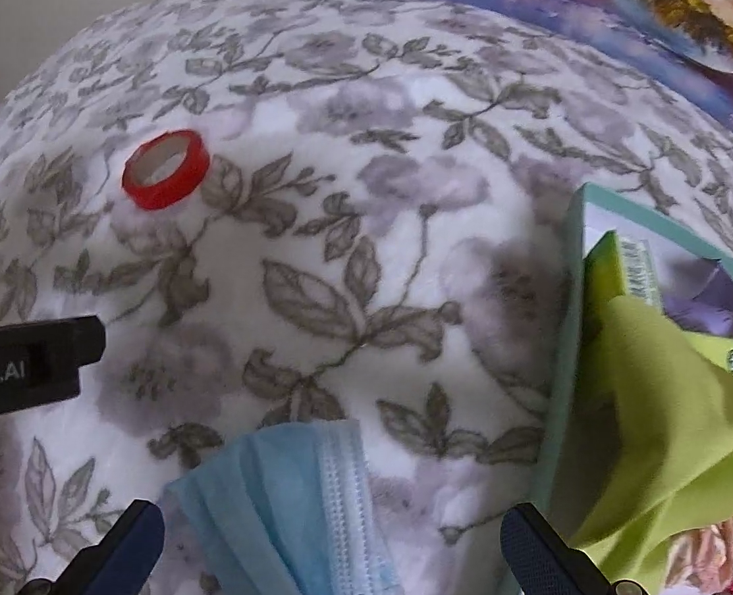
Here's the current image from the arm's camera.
Query: For my depth test, please say which of point [261, 416] and the teal box located at [559, 422] is the farther object.
Result: Probably point [261, 416].
Query: Give the depth of the blue face mask located at [296, 534] relative to the camera. [cm]
Result: About 11.7cm.
Query: In this image, is point [35, 532] over 30cm away from the camera?
Result: Nope.
Query: How far away does point [470, 129] sit from the point where this was shot (cm)?
Result: Looks like 23.6cm.
Query: Need depth of point [226, 70] from the camera. [cm]
Result: Approximately 28.7cm.
Query: What's the z-distance of point [342, 96] from the camera (cm)?
Result: It's roughly 23.9cm from the lens.
Query: Tell me if point [400, 251] is beyond 30cm from the camera.
Result: Nope.
